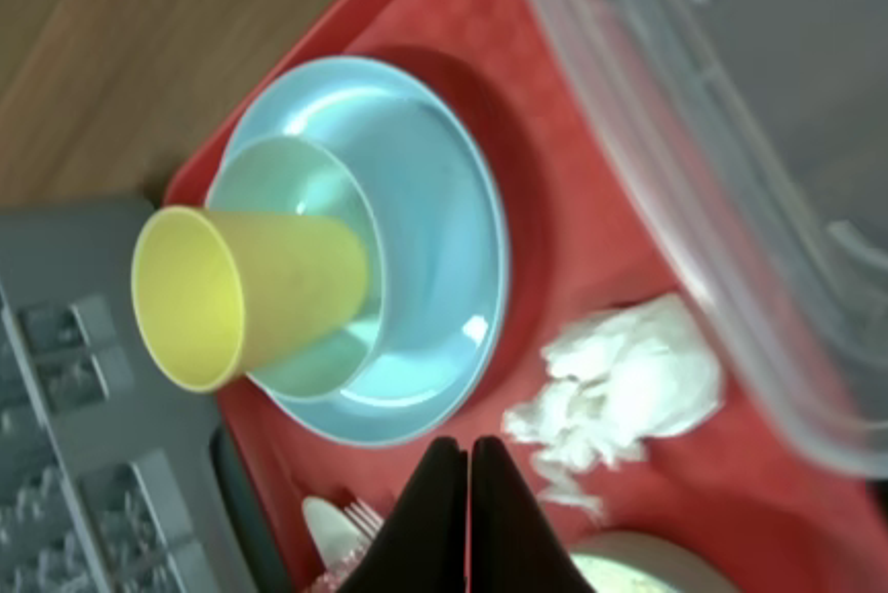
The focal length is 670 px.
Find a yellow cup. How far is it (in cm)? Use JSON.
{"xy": [247, 278], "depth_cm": 25.3}
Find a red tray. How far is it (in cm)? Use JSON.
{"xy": [780, 520], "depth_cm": 24.0}
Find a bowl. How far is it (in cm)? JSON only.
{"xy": [281, 179], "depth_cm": 31.8}
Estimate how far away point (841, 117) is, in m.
0.22
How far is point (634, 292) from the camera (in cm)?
26.3
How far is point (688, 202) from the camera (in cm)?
15.8
